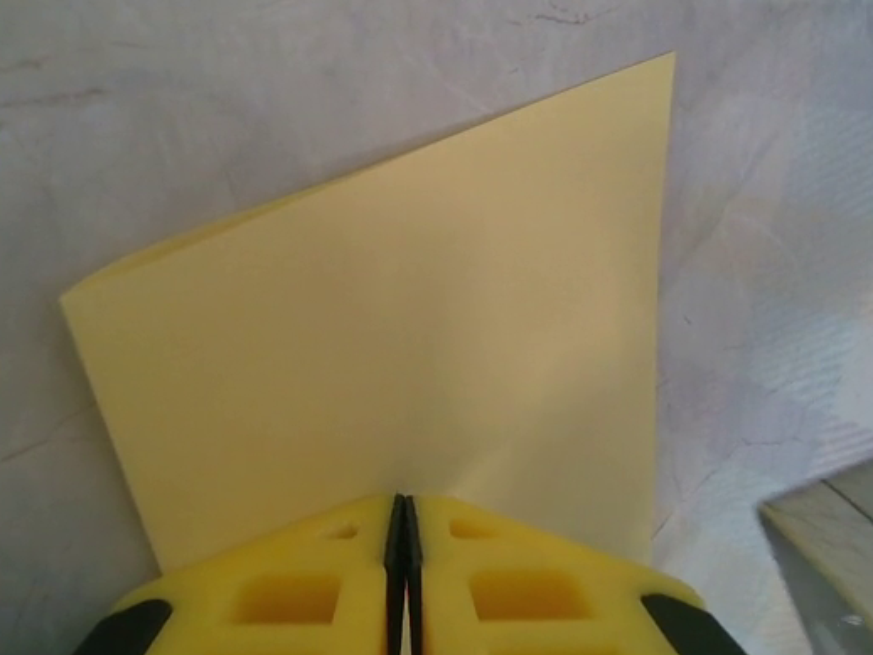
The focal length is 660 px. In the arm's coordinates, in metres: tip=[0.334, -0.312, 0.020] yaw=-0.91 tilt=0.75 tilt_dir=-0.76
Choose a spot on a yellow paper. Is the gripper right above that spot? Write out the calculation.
Yellow paper: at (430, 322)
Going straight down, the gripper lands at: (394, 522)
Offset right in the picture ≈ 0.005 m
Offset up in the picture ≈ 0.031 m
Picture right, in the arm's axes = (cos(yaw), sin(yaw)) = (cos(-0.91), sin(-0.91)) = (0.614, -0.790)
Picture up, in the arm's axes = (-sin(yaw), cos(yaw)) = (0.790, 0.614)
Move = offset right × picture right + offset up × picture up = 0.005 × (0.614, -0.790) + 0.031 × (0.790, 0.614) = (0.028, 0.015) m
Goal = tip + move = (0.334, -0.312) + (0.028, 0.015) = (0.362, -0.297) m
Length of the move = √(0.028² + 0.015²) = 0.032 m
Lined up (within 0.02 m)? 0.032 ≥ 0.02, so no
